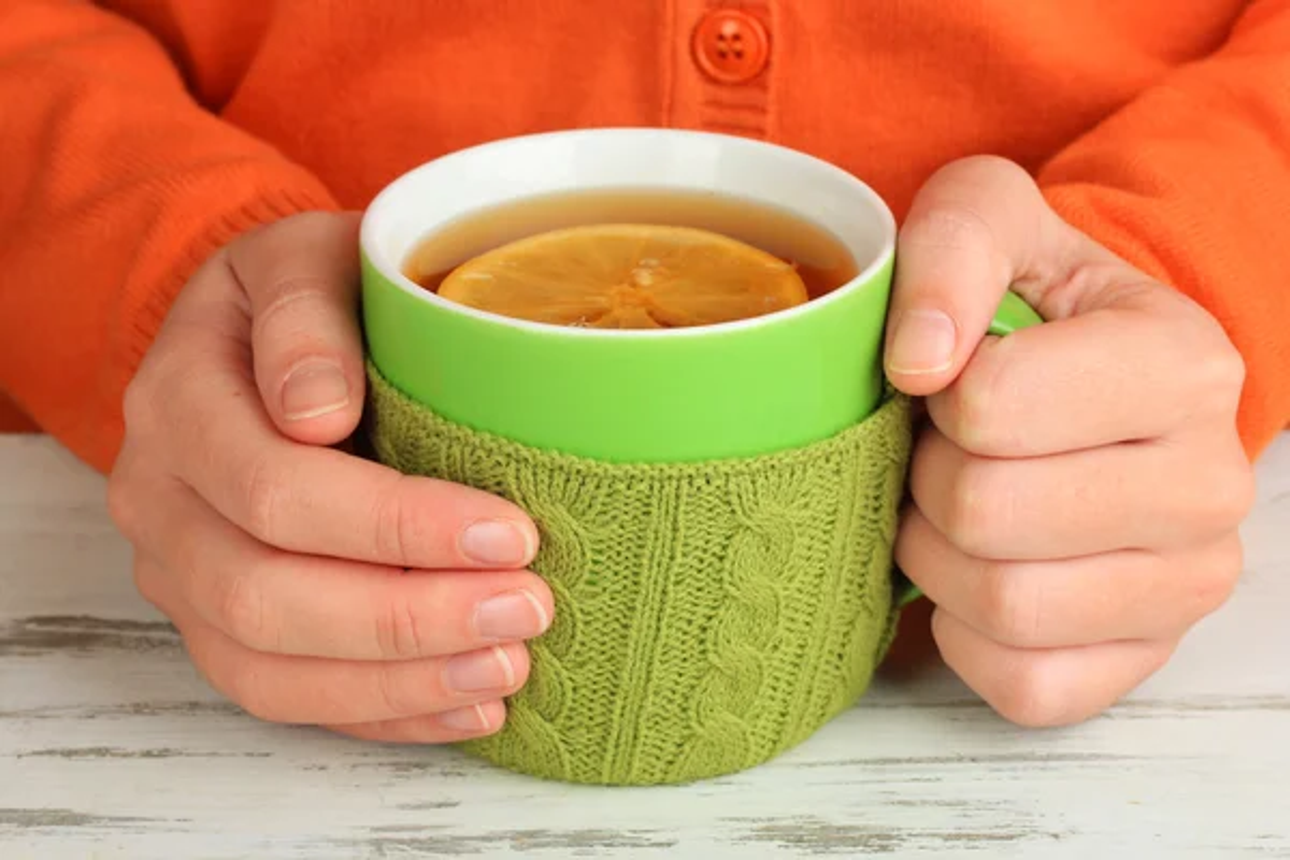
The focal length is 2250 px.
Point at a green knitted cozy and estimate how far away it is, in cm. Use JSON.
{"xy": [682, 592], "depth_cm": 37.0}
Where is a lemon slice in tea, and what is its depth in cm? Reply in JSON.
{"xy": [628, 280], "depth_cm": 38.9}
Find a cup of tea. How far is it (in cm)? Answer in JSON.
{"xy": [658, 426], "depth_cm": 35.5}
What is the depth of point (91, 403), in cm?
50.1
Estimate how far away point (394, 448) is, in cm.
37.9
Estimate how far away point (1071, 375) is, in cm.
38.5
